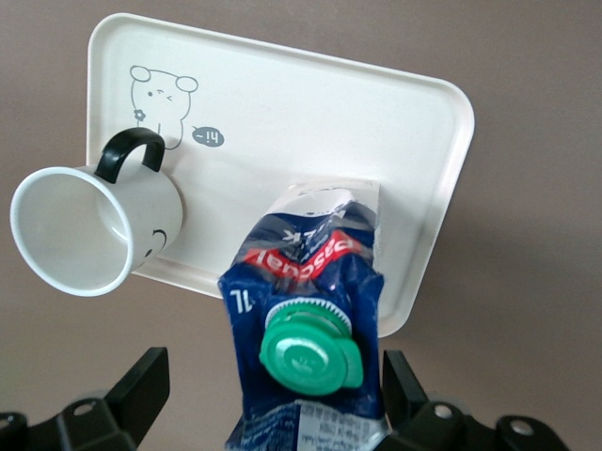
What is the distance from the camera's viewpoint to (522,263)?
0.296m

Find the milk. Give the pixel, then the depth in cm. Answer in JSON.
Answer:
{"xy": [310, 272], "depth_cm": 13.3}

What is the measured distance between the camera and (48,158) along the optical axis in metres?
0.337

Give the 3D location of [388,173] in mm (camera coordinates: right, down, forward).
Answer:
(68, -43, 291)

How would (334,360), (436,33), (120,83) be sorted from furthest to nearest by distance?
(120,83) → (436,33) → (334,360)

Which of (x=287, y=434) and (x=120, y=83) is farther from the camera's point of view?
(x=120, y=83)

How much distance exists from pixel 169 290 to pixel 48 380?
0.213 m

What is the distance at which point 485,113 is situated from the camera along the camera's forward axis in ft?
0.883

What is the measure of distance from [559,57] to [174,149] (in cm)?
30.2

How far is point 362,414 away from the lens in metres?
0.129

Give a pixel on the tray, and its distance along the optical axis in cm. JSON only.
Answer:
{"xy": [310, 121], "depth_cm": 29.0}

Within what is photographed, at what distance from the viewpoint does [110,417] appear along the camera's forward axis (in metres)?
0.105

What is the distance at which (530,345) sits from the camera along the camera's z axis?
0.315 m

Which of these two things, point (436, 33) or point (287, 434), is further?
point (436, 33)

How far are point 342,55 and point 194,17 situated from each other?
0.396 ft

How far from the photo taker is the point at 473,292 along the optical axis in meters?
0.310

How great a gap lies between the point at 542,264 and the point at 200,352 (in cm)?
32.6

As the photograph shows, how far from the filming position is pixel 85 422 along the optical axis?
101 millimetres

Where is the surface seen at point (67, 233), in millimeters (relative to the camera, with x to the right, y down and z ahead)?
(-190, 5, 290)
